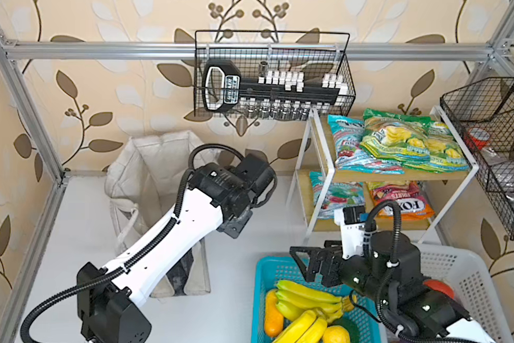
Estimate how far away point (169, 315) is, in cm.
95.5
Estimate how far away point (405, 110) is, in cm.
108.5
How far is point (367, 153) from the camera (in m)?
0.748
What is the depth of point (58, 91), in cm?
103.7
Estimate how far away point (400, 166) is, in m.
0.753
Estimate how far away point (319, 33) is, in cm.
91.4
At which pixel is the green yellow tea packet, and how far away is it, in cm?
(388, 136), 75.7 cm
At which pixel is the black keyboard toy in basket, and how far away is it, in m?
(276, 91), 0.845 m
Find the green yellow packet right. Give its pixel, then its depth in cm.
(446, 153), 76.2 cm
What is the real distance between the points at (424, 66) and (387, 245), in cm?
65.0
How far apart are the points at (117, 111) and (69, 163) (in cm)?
28.3
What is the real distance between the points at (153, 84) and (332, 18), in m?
0.471
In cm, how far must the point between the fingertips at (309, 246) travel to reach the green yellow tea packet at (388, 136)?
26.8
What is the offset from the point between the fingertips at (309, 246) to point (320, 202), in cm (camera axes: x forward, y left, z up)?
4.0, -3.4, 9.1
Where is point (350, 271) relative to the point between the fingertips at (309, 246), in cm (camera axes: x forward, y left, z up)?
-11.2, -4.4, -3.2
